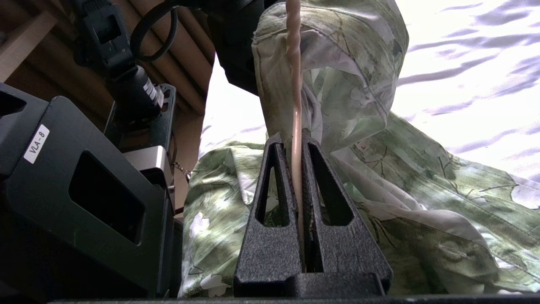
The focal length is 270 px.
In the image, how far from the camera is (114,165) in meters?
0.356

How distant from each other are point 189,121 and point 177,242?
55.66 inches

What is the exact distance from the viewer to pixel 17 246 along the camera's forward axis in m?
0.237

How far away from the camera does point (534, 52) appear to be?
0.325 m

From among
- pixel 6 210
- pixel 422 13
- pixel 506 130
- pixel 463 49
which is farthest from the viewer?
pixel 422 13

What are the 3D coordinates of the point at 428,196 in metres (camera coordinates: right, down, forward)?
(0.158, 0.044, 0.267)

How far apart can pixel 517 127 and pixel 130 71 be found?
2.061 feet

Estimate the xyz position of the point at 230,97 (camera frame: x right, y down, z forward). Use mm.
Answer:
(-81, -111, 541)

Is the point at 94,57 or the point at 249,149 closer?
the point at 249,149

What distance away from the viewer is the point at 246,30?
186 millimetres

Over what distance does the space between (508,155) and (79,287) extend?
48.7 centimetres

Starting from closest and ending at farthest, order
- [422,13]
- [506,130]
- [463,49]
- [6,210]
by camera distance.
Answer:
[6,210], [506,130], [463,49], [422,13]

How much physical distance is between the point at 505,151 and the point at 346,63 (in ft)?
0.767

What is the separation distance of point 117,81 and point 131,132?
0.383 feet

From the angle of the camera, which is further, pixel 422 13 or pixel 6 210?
pixel 422 13

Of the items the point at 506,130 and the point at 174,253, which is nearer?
the point at 506,130

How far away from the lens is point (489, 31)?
1.215ft

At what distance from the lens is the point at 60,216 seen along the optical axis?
0.249 m

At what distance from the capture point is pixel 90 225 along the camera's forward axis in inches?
11.23

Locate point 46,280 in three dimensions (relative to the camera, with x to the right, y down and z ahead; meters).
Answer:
(-0.238, 0.136, 0.283)

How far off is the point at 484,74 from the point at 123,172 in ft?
1.624

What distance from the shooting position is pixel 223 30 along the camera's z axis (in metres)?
0.184

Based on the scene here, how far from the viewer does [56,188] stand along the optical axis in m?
0.251
